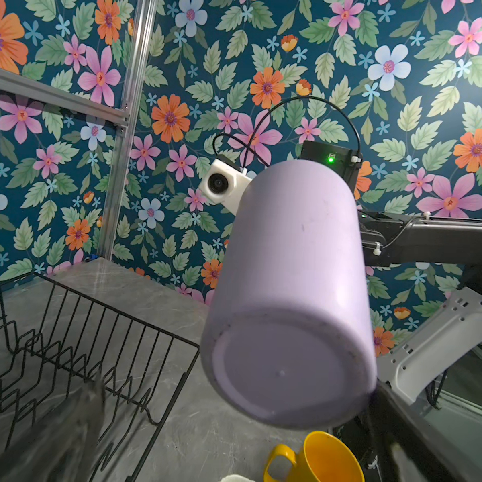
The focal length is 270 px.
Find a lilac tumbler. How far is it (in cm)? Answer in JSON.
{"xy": [287, 348], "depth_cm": 9.1}
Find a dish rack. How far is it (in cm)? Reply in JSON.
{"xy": [14, 368], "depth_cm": 43.2}
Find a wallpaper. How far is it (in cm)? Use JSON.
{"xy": [456, 81], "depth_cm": 59.4}
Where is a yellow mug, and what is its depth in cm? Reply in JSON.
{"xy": [325, 460], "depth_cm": 38.5}
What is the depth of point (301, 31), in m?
0.635
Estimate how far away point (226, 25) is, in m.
0.668
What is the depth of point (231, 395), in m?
0.107
